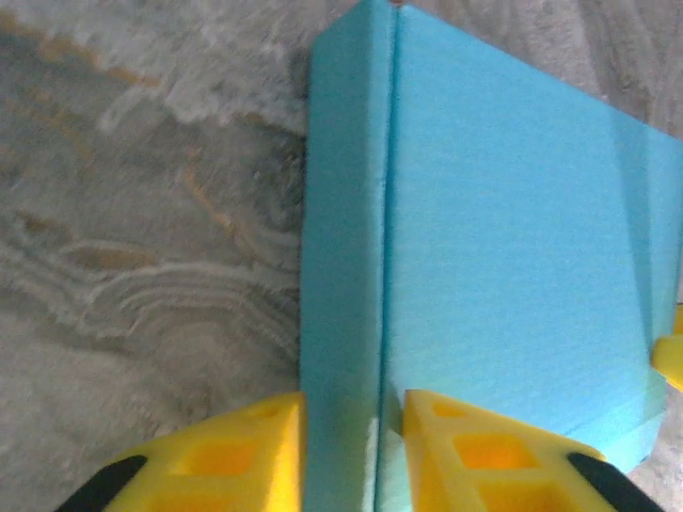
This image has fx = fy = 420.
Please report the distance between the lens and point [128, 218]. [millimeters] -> Maybe 83mm.
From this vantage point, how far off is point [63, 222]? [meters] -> The depth is 0.08m.
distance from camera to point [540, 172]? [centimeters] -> Looks like 13cm.
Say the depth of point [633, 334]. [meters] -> About 0.18m from the camera.
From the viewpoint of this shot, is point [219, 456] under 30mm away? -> Nope
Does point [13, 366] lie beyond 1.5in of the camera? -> Yep
